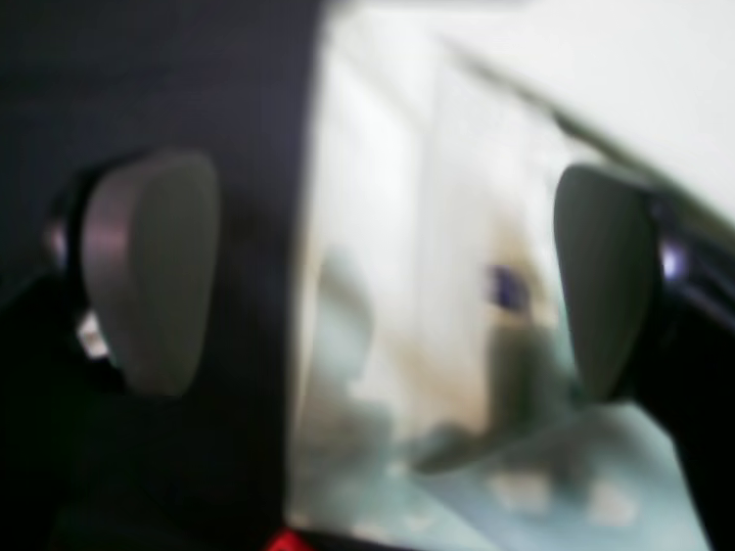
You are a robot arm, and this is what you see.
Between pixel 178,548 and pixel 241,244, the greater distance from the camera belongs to pixel 178,548.
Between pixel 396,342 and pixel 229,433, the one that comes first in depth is pixel 396,342.
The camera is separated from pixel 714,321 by 0.064 metres.
